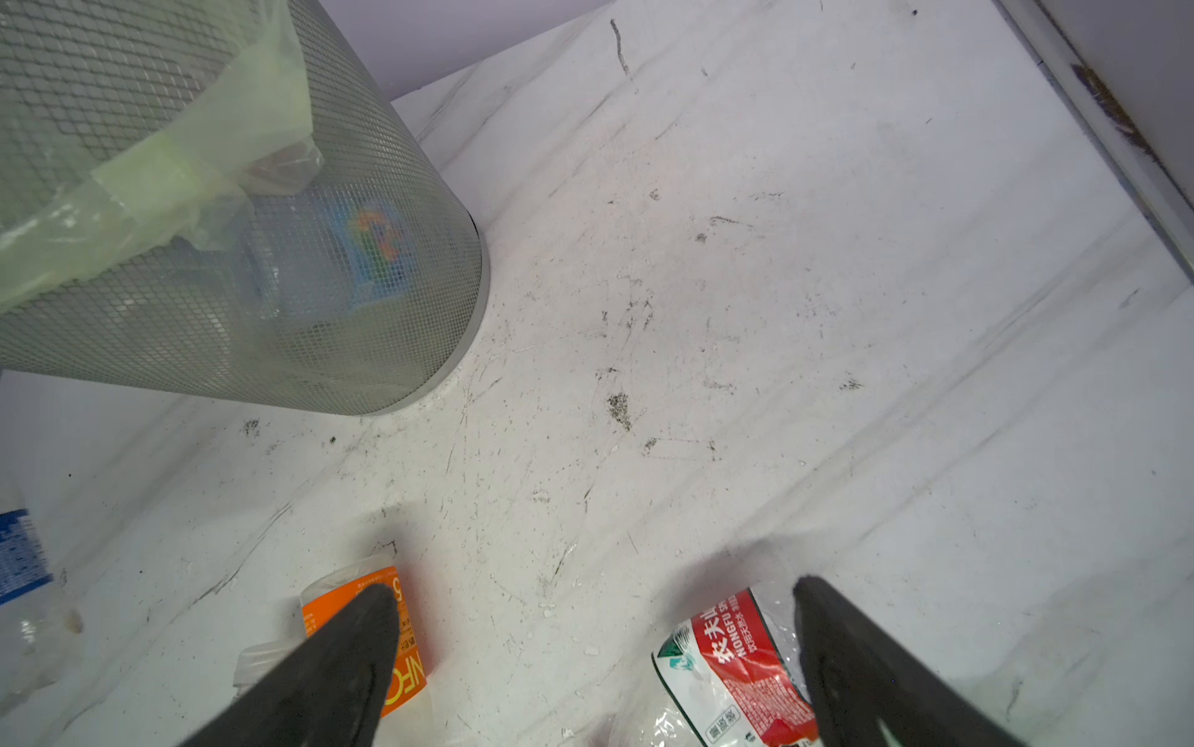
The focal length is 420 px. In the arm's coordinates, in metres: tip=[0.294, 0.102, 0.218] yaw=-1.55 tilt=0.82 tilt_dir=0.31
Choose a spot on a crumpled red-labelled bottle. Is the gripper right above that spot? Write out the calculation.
Crumpled red-labelled bottle: at (737, 659)
Spot straight below the gripper: (675, 538)
Error right in the image: about 0.032 m
Error up in the image: about -0.050 m
Image right, in the arm's axes = (cos(yaw), sin(yaw)) = (cos(-1.55), sin(-1.55)) = (0.021, -1.000)
Image up, in the arm's axes = (-sin(yaw), cos(yaw)) = (1.000, 0.021)
Move = error right * image right + error up * image up = 0.032 * (0.021, -1.000) + (-0.050) * (1.000, 0.021) = (-0.049, -0.033) m
New position = tip + move = (0.294, 0.102) + (-0.049, -0.033) = (0.245, 0.069) m
Distance to move = sqrt((-0.049)^2 + (-0.033)^2) = 0.059 m
Lined up (within 0.02 m)? 0.059 >= 0.02, so no
